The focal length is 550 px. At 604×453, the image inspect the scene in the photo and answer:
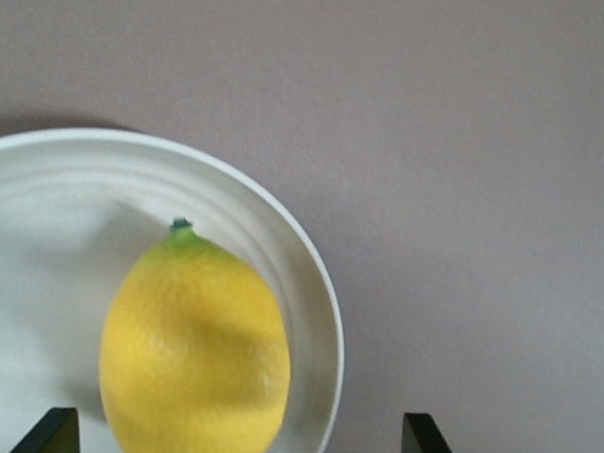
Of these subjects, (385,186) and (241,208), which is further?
(385,186)

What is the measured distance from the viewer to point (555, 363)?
0.325 m

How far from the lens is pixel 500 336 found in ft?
0.982

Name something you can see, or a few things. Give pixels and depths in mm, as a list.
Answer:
- small yellow lemon [194, 360]: 155 mm

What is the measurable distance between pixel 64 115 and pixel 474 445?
271 mm

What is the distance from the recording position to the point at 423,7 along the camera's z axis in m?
0.235

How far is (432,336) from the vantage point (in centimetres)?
27.7

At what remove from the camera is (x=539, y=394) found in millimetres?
325

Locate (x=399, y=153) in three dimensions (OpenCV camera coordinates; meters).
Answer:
(0.043, -0.032, 0.245)

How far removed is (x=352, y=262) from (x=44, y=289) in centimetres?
12.7

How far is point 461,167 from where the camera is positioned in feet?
0.862

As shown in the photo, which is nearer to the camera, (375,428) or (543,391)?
(375,428)

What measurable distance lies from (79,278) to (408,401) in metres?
0.175

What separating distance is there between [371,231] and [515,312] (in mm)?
109

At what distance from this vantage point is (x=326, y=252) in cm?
23.9

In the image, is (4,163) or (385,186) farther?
(385,186)

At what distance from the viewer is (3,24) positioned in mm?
168

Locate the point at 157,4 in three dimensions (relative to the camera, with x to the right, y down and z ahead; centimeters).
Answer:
(-5.0, -7.7, 18.8)
